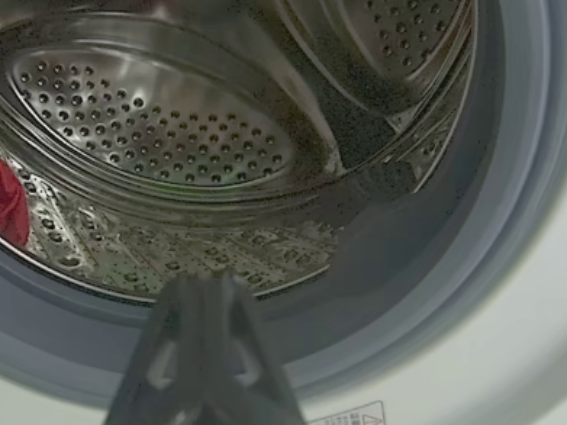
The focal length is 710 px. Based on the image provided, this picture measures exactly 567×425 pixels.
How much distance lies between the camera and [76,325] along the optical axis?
412 mm

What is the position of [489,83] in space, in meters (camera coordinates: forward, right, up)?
(0.319, 0.087, 0.055)

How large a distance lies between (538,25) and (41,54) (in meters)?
0.526

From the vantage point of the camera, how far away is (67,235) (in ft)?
2.220

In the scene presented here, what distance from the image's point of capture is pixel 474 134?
0.341m

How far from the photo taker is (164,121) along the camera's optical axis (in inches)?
28.89

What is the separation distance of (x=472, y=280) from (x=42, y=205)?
1.528 feet

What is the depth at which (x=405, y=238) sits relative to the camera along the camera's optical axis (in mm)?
389

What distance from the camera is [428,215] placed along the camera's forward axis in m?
0.377

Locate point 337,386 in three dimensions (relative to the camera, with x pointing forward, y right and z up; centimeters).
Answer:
(39.2, 2.8, -9.6)

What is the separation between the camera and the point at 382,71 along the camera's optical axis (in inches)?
27.44

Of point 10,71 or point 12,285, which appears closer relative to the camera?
point 12,285

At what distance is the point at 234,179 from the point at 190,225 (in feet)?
0.228

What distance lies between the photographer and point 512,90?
1.026 feet

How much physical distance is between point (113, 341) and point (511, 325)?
0.218 m

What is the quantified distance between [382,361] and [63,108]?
465mm

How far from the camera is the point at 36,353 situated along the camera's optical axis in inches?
14.86

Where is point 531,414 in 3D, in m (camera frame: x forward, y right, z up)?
(0.382, 0.129, -0.106)

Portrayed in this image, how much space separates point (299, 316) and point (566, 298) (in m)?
0.141
